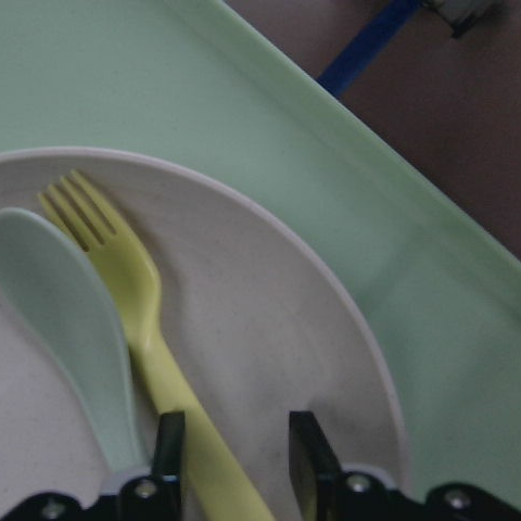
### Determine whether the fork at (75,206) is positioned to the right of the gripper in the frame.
nope

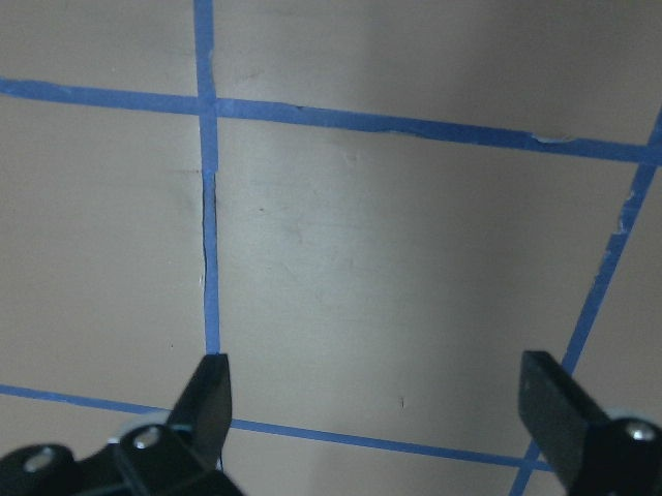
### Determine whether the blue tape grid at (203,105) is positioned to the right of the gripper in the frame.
nope

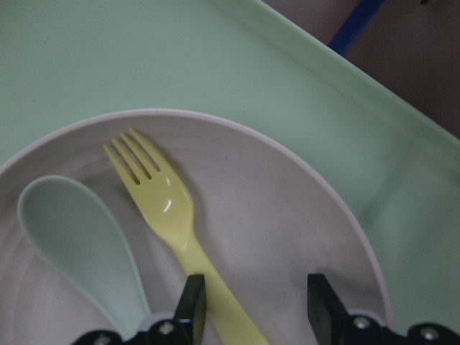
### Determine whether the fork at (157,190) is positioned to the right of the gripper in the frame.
nope

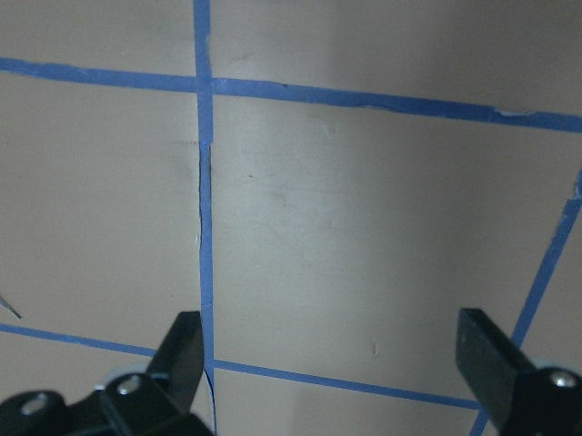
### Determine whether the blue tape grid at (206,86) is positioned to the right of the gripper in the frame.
nope

